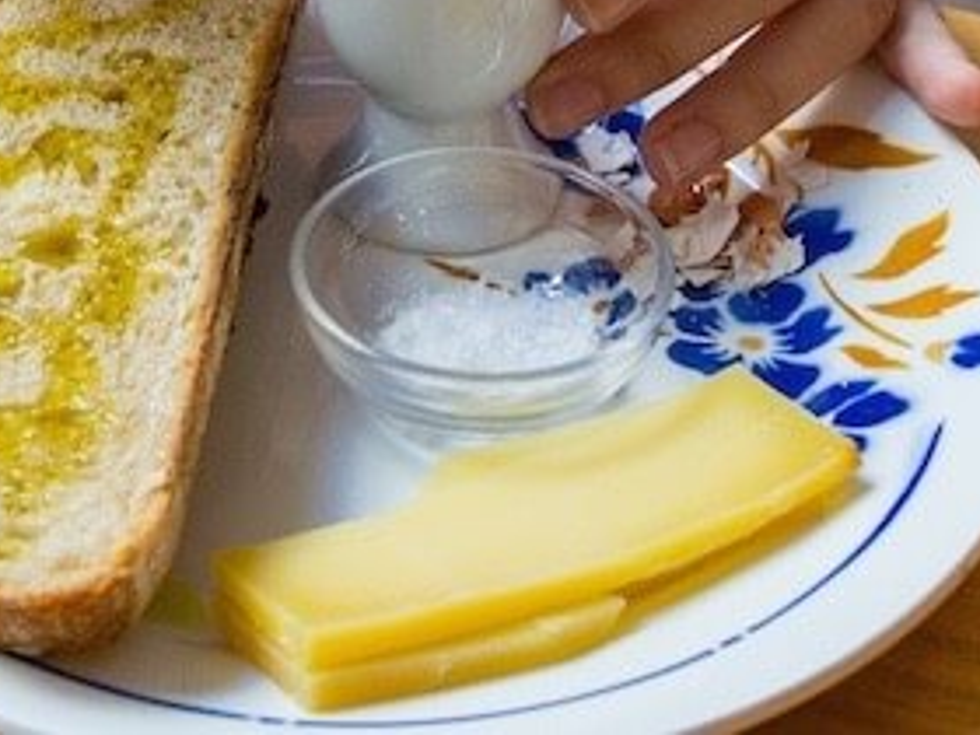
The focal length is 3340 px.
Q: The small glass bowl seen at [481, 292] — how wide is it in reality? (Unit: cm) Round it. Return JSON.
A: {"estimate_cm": 6}
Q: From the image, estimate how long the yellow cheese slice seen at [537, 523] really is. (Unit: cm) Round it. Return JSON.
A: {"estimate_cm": 9}
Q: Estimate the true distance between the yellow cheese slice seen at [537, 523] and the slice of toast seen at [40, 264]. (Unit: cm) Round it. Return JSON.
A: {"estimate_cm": 9}
